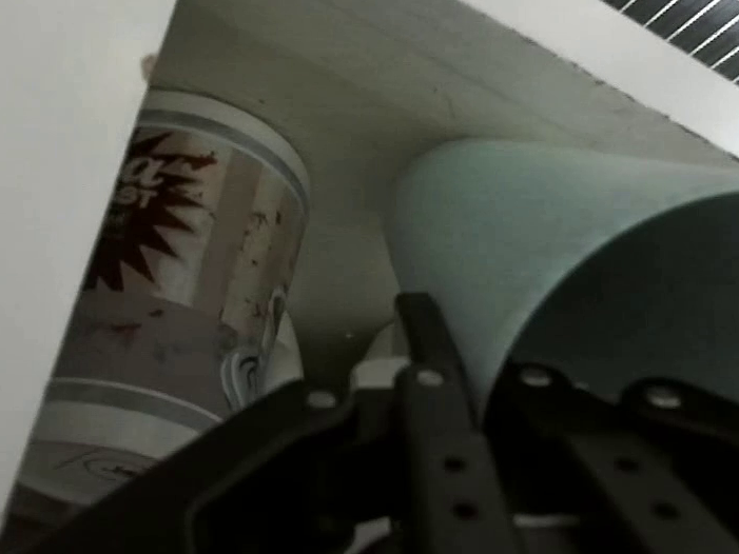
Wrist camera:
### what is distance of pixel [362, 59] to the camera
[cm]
Depth: 22.9 cm.

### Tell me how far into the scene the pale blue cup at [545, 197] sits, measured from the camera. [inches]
Approximately 6.4 in.

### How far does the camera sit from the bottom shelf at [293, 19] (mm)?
Maybe 218 mm.

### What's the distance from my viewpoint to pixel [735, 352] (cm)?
Close to 19.3 cm.

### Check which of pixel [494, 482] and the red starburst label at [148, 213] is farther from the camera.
the red starburst label at [148, 213]

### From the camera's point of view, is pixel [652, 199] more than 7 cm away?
yes

